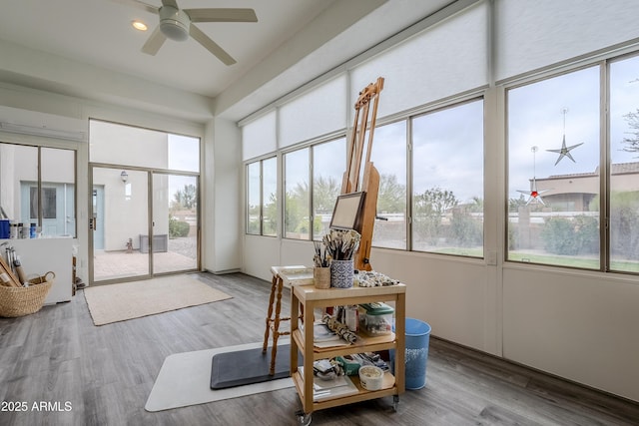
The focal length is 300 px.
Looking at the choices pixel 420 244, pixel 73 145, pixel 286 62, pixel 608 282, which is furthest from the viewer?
pixel 73 145

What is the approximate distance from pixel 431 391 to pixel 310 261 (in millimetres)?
2690

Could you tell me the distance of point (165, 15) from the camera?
249cm

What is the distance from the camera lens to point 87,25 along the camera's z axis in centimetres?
368

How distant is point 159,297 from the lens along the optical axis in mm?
4414

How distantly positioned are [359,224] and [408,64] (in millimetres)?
2113

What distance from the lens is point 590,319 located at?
2.08 metres

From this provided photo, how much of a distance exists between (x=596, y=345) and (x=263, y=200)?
500cm

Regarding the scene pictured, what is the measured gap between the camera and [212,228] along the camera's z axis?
611 cm

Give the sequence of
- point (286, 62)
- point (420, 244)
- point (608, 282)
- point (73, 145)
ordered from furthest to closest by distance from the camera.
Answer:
point (73, 145) → point (286, 62) → point (420, 244) → point (608, 282)

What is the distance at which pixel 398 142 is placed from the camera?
3.43 metres

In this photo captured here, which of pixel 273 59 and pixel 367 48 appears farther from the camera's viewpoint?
pixel 273 59

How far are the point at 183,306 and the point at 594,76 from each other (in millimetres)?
4805

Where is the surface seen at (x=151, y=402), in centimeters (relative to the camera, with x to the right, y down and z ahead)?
(-111, 125, 196)

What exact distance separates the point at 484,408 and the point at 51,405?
2805mm

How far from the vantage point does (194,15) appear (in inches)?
102

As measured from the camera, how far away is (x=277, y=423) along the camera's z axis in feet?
5.82

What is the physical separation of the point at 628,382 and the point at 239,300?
3953 millimetres

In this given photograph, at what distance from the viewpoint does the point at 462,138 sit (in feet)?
9.45

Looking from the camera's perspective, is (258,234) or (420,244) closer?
(420,244)

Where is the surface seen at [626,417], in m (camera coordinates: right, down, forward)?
(1.87, 1.25, 1.81)

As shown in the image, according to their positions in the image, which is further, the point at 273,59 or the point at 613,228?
the point at 273,59

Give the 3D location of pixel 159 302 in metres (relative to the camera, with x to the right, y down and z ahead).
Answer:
(-2.25, 1.26, 4.17)
